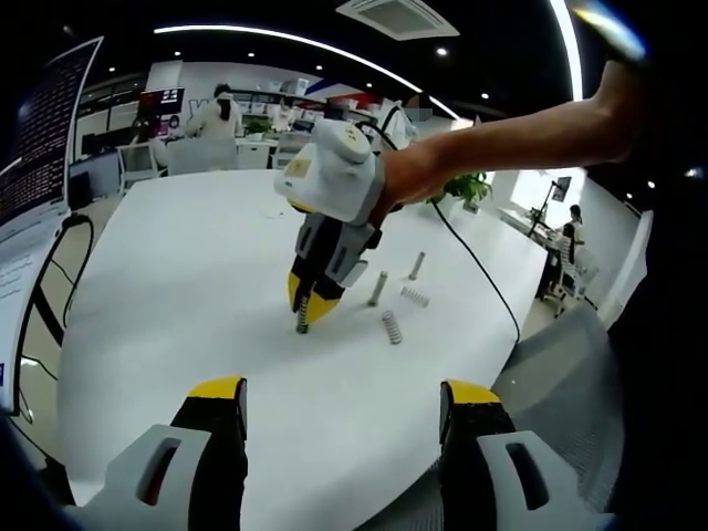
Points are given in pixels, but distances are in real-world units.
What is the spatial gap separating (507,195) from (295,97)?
550.7cm

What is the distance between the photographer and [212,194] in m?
0.624

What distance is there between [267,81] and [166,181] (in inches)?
210.10

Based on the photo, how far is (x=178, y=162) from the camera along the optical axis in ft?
2.726

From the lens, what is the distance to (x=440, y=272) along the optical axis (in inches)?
20.16

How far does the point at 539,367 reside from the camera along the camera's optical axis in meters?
0.274

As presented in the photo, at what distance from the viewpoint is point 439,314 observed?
0.378m

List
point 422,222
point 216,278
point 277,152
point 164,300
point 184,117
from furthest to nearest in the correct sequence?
1. point 184,117
2. point 277,152
3. point 422,222
4. point 216,278
5. point 164,300

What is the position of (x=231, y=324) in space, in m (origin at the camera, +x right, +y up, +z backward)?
(-0.145, -0.061, -0.263)

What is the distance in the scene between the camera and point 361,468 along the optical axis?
15.9cm

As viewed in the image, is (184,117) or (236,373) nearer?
(236,373)

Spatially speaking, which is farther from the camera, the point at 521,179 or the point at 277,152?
the point at 521,179

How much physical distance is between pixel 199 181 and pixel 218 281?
65.5 centimetres

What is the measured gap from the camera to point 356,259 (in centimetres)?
21.4

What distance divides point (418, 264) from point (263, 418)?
0.369 meters

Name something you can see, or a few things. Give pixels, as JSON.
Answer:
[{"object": "curved white ceiling light strip", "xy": [290, 37]}]

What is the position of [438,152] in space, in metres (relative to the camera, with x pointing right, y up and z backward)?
(0.087, 0.118, -0.190)

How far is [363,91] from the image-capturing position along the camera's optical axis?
487.8 centimetres
